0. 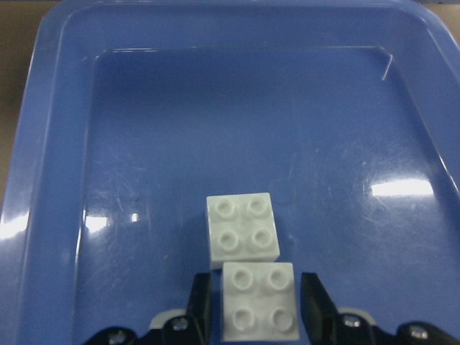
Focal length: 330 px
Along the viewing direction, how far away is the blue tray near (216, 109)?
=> approx. 0.213 metres
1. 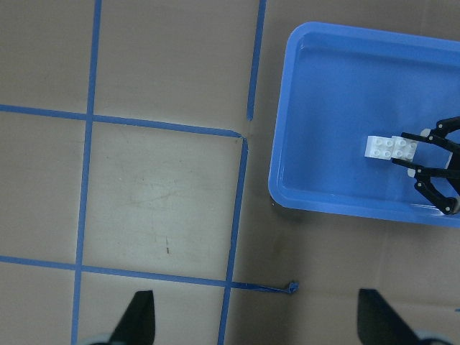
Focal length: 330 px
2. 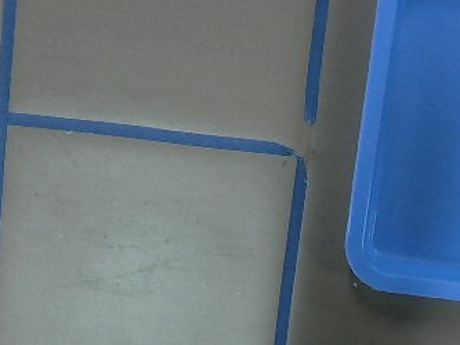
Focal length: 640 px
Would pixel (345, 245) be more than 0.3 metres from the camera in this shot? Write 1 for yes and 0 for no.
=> 1
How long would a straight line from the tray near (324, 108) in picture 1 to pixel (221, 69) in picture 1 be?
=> approx. 0.166 metres
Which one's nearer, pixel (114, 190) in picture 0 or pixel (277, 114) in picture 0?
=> pixel (114, 190) in picture 0
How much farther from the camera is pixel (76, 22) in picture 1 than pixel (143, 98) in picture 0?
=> 0.279 metres
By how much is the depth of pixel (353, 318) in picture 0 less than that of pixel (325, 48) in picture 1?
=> 0.380 metres
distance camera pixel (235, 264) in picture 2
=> approx. 0.514 metres
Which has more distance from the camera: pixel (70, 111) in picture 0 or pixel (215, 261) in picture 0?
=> pixel (70, 111) in picture 0
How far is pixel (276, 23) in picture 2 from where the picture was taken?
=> approx. 0.506 metres
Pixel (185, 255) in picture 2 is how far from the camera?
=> approx. 0.517 metres
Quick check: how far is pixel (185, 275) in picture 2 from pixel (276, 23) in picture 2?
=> approx. 0.213 metres
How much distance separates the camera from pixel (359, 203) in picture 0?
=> approx. 0.191 metres
